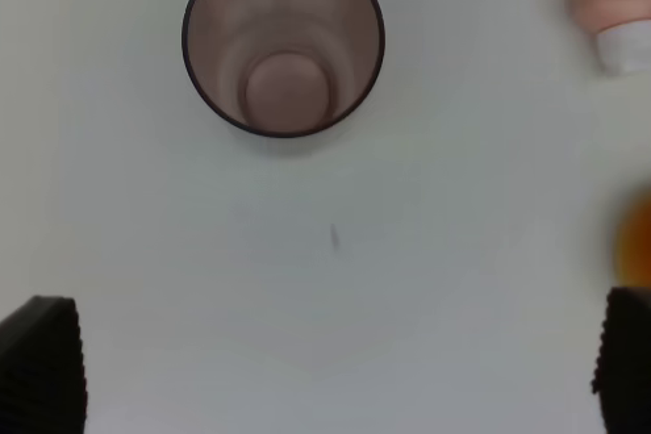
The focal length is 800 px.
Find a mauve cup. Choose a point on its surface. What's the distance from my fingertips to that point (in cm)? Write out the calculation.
Where the fingertips would meet: pixel (340, 317), depth ≈ 12.4 cm
Mauve cup: pixel (283, 26), depth ≈ 32.5 cm
Ahead = object depth - fingertip depth = 32.5 - 12.4 = 20.1 cm
Right of the fingertips ≈ -1.8 cm
Down from the fingertips ≈ -6.9 cm
Total distance = √(ahead² + right² + down²) = √(20.1² + (-1.8)² + (-6.9)²) = 21.3 cm
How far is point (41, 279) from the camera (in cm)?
34.4
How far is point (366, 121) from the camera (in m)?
0.357
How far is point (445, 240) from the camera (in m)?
0.349
